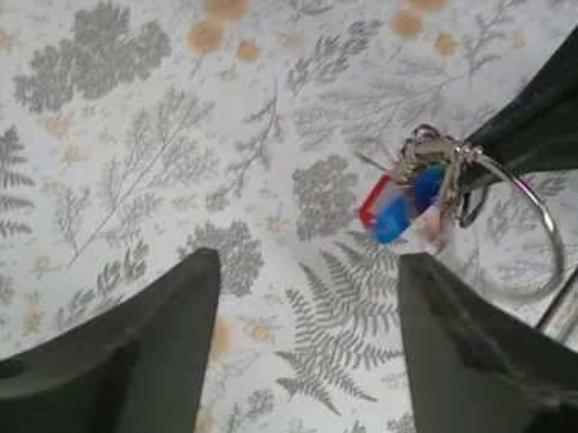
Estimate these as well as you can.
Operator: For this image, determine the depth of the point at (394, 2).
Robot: About 52.7 cm.
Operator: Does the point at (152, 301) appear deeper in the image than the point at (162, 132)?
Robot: No.
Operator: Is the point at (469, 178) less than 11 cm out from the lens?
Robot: No.
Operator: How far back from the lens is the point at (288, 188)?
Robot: About 46.8 cm.
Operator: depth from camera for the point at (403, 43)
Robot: About 51.4 cm.
